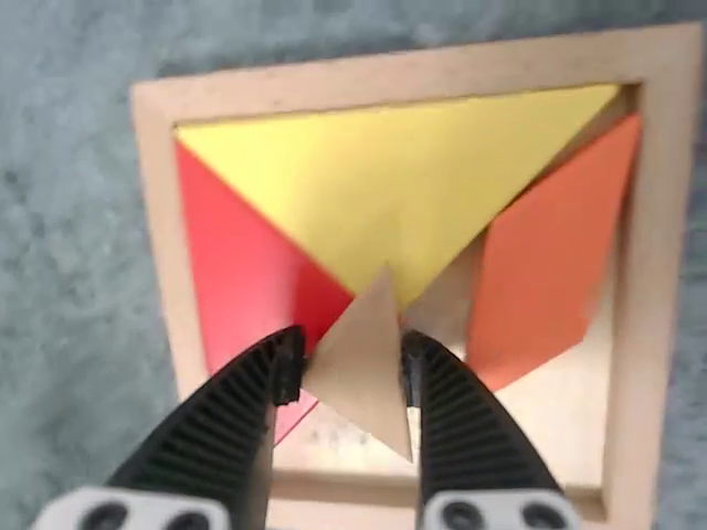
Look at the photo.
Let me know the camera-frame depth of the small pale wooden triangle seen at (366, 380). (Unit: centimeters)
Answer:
11.8 centimeters
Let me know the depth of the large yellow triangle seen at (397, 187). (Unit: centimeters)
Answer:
11.7 centimeters
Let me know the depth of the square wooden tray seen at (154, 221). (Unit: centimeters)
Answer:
13.7 centimeters
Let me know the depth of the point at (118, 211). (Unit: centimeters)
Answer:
14.8 centimeters
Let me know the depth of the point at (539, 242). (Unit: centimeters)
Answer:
11.2 centimeters
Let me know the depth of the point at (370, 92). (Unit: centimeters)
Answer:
11.4 centimeters
